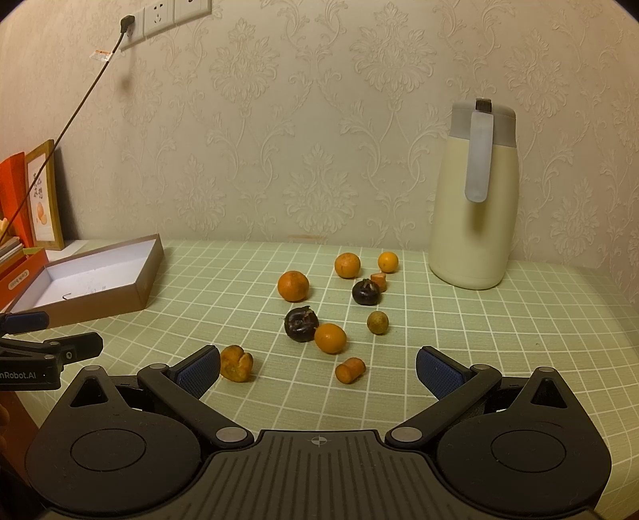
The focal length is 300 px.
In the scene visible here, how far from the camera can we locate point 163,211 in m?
0.606

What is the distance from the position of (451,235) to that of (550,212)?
268 mm

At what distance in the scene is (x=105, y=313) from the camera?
369 millimetres

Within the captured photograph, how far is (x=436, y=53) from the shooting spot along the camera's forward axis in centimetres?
34.9

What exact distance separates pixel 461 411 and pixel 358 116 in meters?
0.479

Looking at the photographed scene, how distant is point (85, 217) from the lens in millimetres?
669

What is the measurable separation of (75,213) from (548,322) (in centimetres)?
115.7

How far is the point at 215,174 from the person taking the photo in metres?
0.541

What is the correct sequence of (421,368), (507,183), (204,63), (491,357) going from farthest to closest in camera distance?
(204,63)
(507,183)
(491,357)
(421,368)

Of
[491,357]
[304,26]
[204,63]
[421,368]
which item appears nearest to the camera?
[421,368]

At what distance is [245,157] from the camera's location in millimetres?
512

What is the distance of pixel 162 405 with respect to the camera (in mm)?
68

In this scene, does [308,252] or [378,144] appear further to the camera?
[308,252]

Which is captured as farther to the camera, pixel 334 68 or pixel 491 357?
pixel 334 68

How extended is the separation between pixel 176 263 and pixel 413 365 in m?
0.447

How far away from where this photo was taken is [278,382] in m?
0.282

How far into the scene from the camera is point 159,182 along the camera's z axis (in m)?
0.571

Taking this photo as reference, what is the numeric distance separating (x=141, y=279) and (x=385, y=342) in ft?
1.182

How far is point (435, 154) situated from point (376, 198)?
0.132 meters

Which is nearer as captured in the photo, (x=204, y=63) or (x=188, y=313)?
(x=188, y=313)

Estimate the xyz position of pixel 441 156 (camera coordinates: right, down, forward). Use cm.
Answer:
(20.4, -20.3, 44.1)

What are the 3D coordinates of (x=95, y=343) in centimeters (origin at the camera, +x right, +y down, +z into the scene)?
(-16.6, 4.8, 17.0)

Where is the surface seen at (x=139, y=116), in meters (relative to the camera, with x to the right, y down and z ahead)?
(-0.396, -0.354, 0.494)
